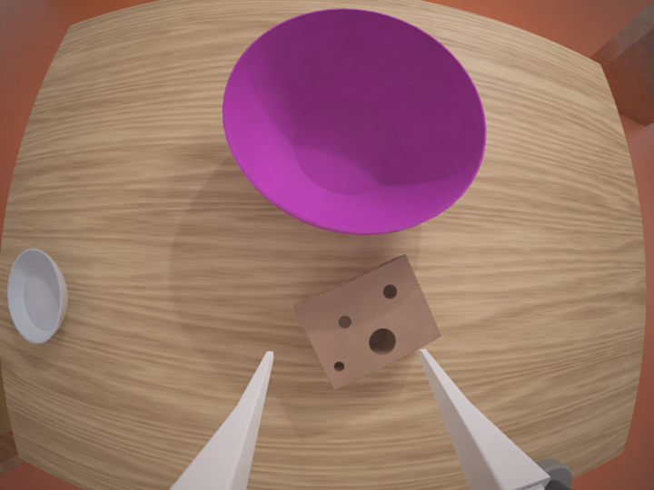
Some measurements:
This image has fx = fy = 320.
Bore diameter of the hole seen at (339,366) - 7 millimeters
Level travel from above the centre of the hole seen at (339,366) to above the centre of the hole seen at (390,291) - 57 millimeters
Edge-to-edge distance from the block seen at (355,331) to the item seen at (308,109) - 19 millimeters
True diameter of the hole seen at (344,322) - 8 millimeters
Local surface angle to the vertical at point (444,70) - 10°
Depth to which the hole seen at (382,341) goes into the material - 25 millimeters
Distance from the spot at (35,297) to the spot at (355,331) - 290 millimeters
